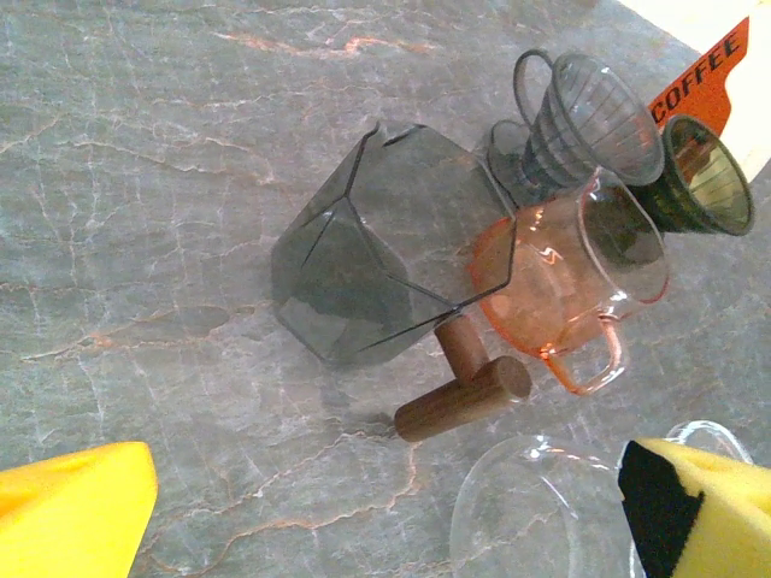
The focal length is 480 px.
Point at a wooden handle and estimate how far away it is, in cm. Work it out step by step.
Position in the image: (461, 402)
Edges: (452, 380), (471, 420)
Size in pixels = sqrt((471 - 452)^2 + (420 - 380)^2) = 44 px
Physical size ≈ 1.8 cm
Distance from the camera = focal length * physical size / size in pixels = 480 * 1.8 / 44 = 19.6 cm
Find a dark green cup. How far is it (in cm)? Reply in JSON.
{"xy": [707, 171], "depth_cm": 39.9}
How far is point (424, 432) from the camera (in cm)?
22.6
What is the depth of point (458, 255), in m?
0.191
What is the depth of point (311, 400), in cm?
24.0
